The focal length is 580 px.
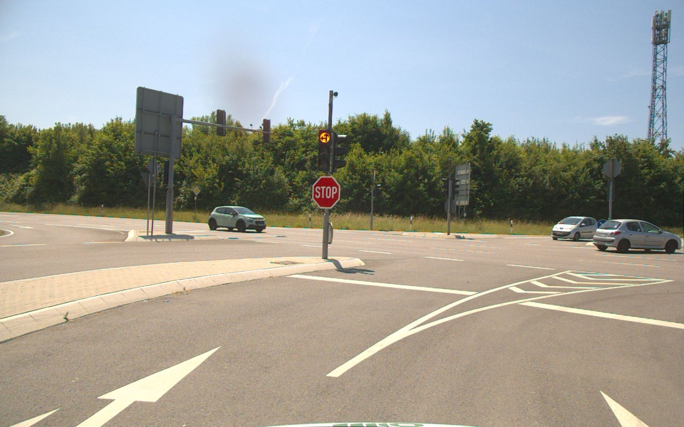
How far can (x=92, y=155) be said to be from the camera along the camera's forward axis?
63.7m

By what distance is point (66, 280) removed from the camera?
34.2 feet

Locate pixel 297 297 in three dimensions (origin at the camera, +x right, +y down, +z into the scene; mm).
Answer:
(-882, 1472, 10178)

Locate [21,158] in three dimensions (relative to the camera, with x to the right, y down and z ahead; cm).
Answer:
(-4332, -649, 7636)

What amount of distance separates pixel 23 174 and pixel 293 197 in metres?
33.6

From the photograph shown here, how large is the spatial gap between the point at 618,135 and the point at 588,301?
186 feet

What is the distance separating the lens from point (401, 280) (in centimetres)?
1316

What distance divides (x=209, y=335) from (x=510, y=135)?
215 ft

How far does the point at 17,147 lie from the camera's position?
7575cm

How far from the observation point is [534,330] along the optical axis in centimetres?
791

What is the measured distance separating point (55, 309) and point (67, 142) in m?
67.3

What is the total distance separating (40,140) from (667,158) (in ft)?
237

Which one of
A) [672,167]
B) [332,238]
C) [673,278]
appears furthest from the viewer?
[672,167]

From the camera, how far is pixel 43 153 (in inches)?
2672

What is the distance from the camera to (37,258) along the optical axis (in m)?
15.4

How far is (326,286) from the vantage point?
11729 mm

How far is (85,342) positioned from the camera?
6.45 meters

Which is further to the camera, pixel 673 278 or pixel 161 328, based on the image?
pixel 673 278

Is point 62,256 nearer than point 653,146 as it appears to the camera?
Yes

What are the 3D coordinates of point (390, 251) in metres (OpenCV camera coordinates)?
(1.73, 1.56, 22.84)

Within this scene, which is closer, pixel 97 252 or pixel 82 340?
pixel 82 340

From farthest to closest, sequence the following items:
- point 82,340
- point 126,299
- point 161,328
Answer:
point 126,299, point 161,328, point 82,340

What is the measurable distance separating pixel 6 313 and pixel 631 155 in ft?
211
